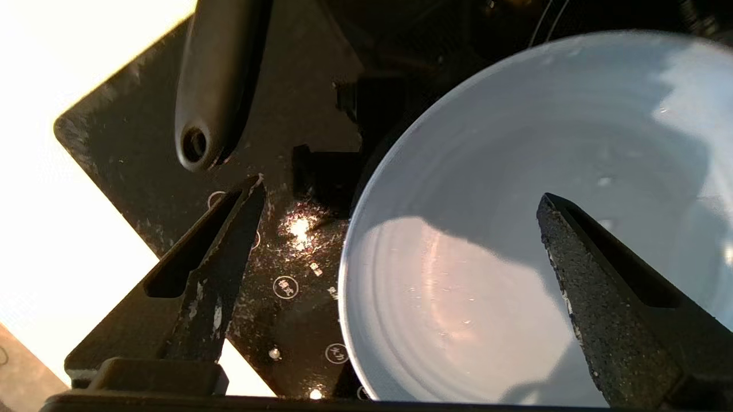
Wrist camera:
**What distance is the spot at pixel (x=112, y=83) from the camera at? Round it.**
15 centimetres

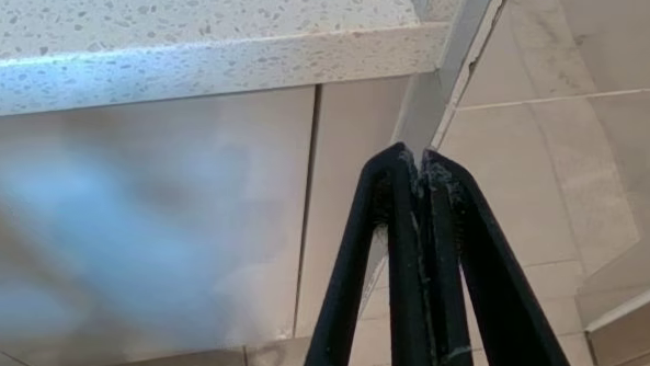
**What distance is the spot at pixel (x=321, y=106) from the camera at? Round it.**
40 centimetres

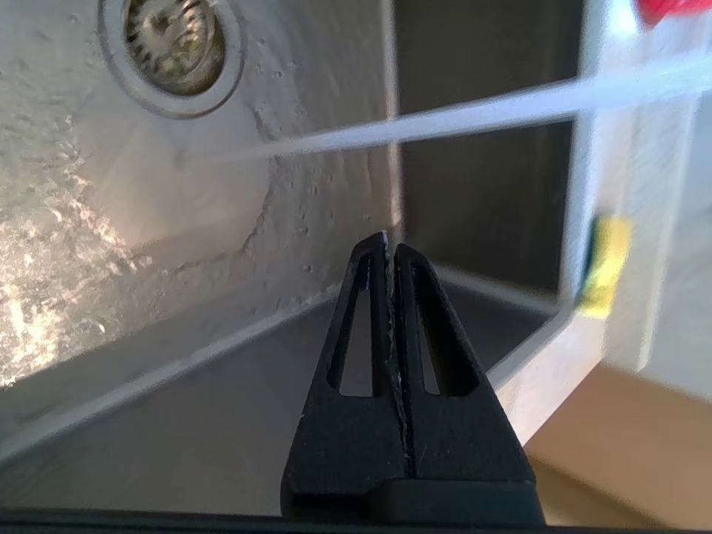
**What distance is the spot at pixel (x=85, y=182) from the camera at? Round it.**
33 centimetres

